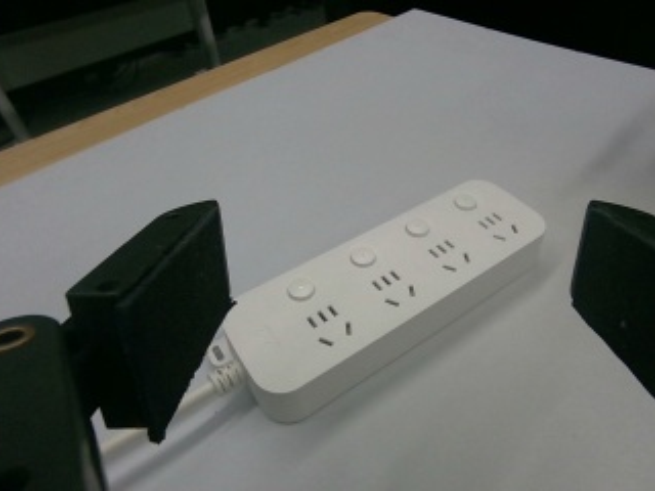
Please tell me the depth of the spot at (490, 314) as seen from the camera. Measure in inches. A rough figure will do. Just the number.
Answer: 10
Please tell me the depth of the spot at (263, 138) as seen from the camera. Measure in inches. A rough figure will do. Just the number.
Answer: 17
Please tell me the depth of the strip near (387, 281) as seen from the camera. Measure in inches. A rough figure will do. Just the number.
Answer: 10
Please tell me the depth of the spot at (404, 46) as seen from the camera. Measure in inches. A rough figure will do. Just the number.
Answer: 23
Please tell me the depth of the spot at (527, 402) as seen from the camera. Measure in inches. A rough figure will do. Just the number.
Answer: 9
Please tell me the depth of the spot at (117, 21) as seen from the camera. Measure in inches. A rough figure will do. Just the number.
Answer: 63
